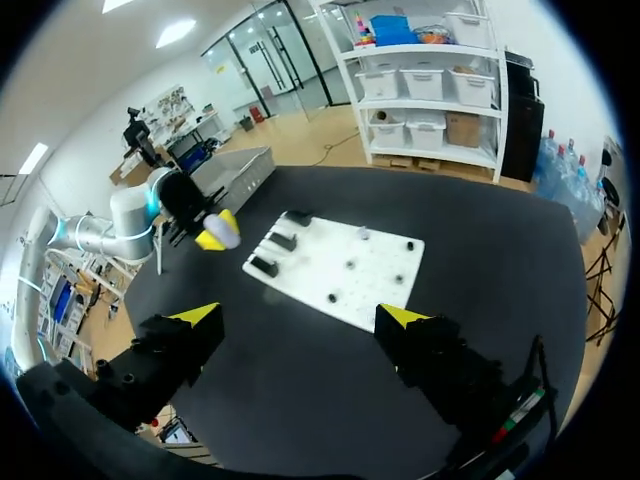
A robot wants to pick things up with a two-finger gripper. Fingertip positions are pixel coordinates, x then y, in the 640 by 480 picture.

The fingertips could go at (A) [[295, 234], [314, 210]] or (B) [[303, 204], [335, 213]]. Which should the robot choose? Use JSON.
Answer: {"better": "A", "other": "misses"}

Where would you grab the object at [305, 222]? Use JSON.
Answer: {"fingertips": [[293, 235], [306, 209]]}

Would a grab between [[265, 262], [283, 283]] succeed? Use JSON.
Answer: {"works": false, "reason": "finger_hits_object"}

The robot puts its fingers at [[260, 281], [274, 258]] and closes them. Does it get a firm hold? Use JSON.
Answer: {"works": true}

